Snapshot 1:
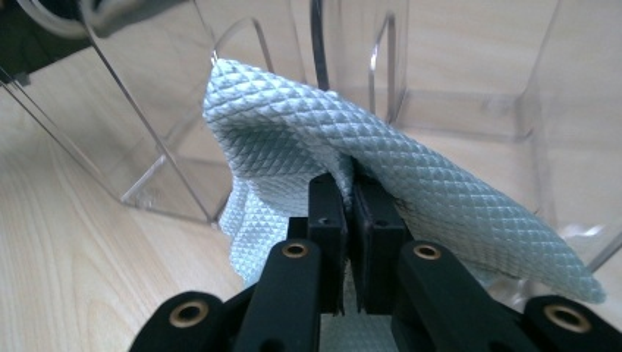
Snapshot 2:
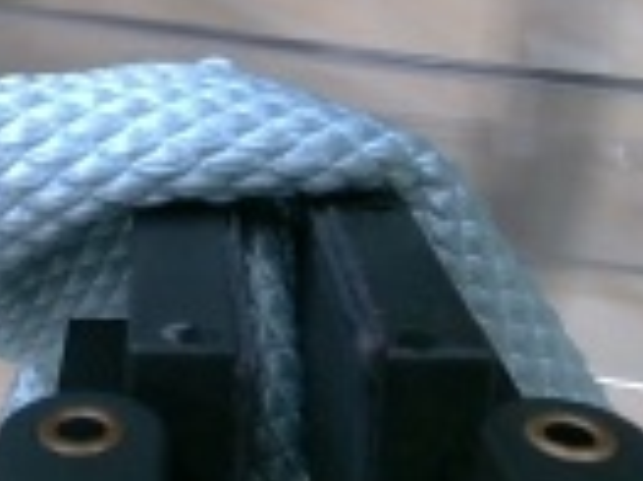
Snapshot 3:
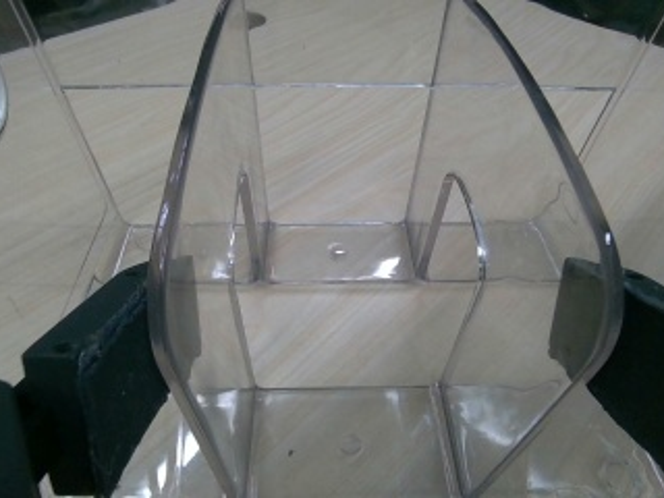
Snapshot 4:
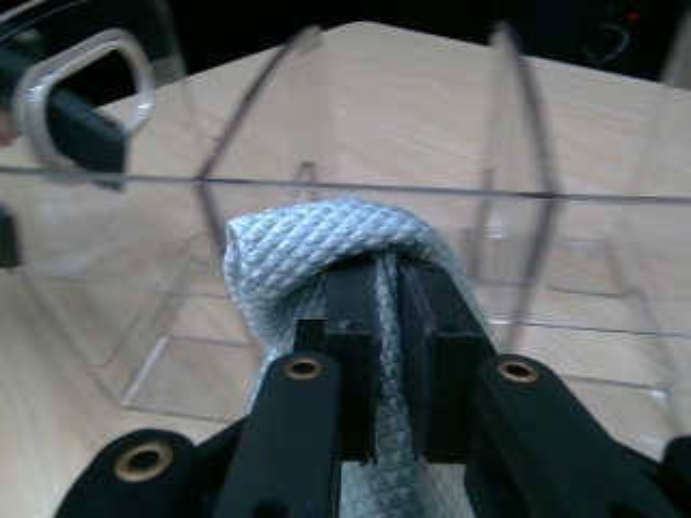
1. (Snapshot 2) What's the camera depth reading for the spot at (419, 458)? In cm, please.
7.6
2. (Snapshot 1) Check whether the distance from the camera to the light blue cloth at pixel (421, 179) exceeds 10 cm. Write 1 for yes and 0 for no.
0
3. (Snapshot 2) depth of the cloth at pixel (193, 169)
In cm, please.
9.3
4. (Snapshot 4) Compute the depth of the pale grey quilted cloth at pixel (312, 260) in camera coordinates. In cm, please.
9.3
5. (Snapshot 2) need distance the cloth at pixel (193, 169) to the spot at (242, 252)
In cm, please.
0.8
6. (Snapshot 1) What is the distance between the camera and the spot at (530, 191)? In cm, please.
16.4
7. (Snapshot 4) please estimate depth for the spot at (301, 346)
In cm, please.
8.2
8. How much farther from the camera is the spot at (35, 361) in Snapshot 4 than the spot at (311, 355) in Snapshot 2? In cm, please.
14.1
